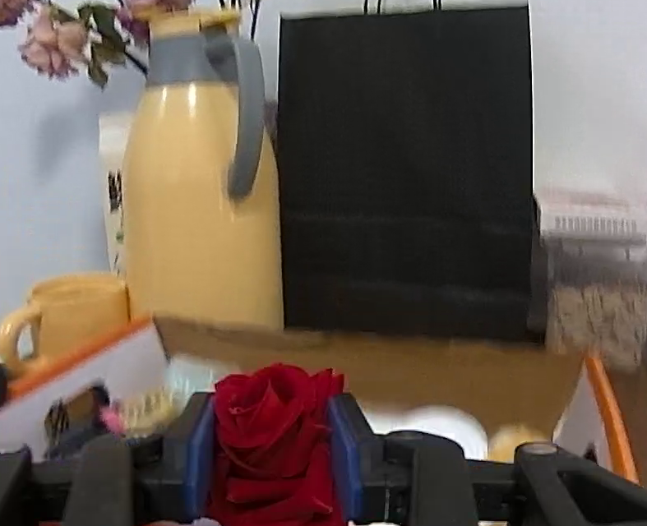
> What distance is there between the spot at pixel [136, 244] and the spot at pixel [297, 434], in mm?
423 mm
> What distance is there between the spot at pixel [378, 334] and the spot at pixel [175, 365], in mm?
252 mm
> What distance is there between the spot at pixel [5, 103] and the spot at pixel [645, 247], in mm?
904 mm
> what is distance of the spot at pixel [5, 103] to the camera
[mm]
859 mm
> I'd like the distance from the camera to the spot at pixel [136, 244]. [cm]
51.0 cm
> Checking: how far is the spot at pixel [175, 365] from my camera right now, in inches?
15.8 in
